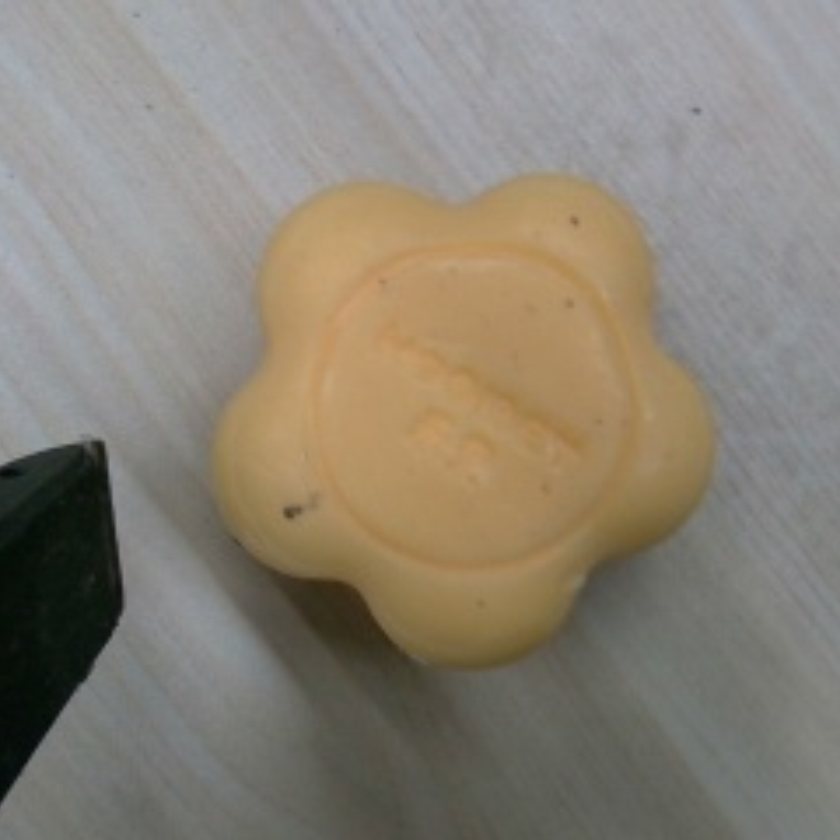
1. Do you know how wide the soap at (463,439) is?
6.0 centimeters.
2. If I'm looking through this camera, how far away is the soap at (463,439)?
8.9 centimeters.
